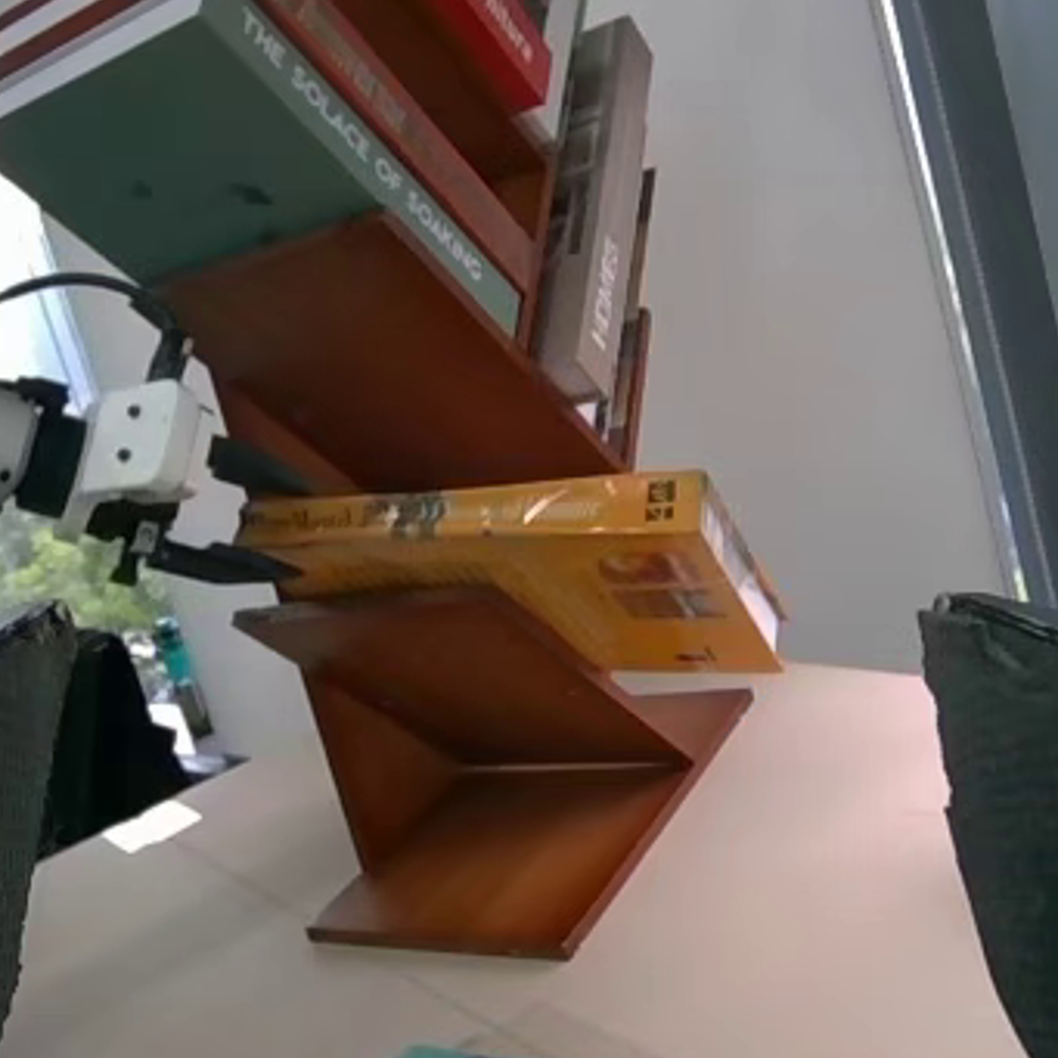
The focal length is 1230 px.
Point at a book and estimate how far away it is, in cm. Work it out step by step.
Pixel: (637, 566)
Endpoints: (302, 570), (761, 570)
Size in the image = 761 - 302 = 459 px
Physical size ≈ 20.6 cm
Distance = focal length · physical size / size in the image = 1230 · 20.6 / 459 = 55.2 cm
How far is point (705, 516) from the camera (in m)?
0.48
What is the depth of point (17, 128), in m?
0.54
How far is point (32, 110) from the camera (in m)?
0.53
